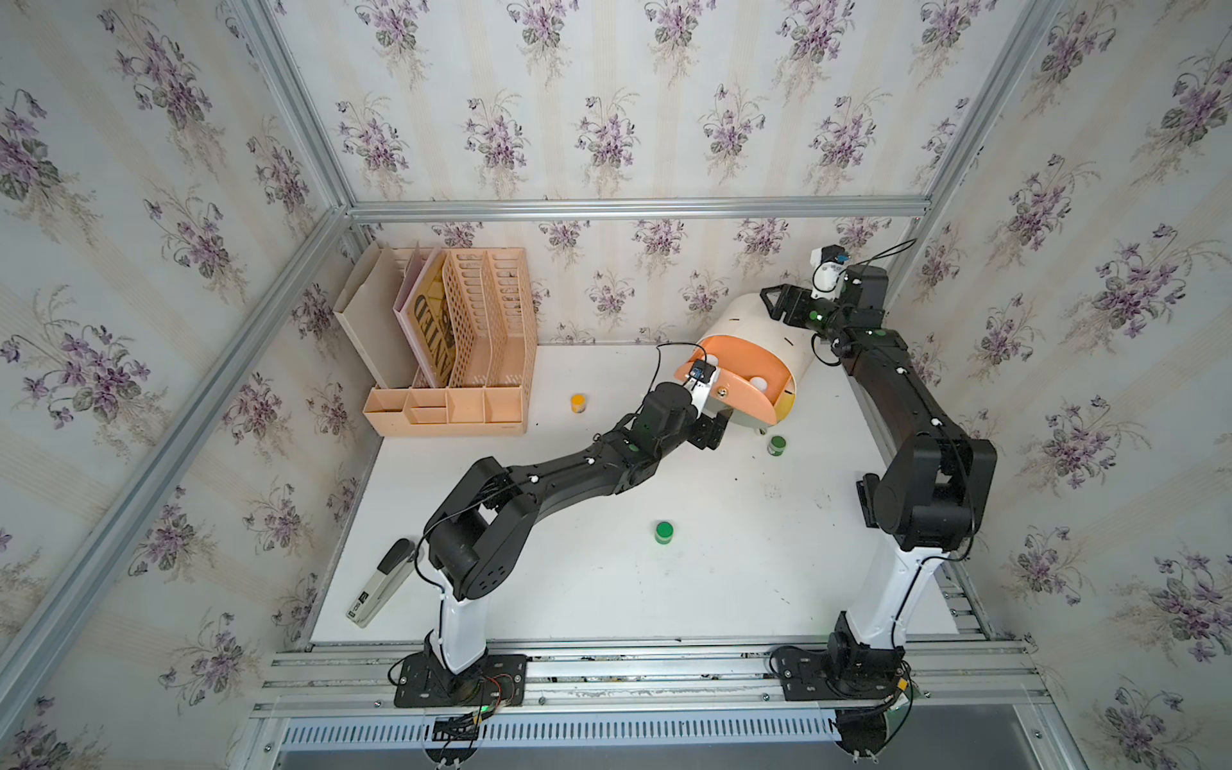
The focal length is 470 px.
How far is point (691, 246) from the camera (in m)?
1.072
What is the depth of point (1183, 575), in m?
0.573
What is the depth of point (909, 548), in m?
0.550
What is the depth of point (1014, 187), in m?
0.795
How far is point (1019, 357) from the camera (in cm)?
79.8
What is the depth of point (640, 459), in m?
0.669
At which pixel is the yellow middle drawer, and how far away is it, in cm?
(787, 402), 91.3 cm
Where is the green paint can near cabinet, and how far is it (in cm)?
(775, 448), 100.2 cm
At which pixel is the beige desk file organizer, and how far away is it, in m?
(486, 393), 1.018 m
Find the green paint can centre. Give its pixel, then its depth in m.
(665, 529), 0.880 m
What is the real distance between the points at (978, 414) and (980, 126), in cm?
52.1
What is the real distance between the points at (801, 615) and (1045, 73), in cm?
96.4
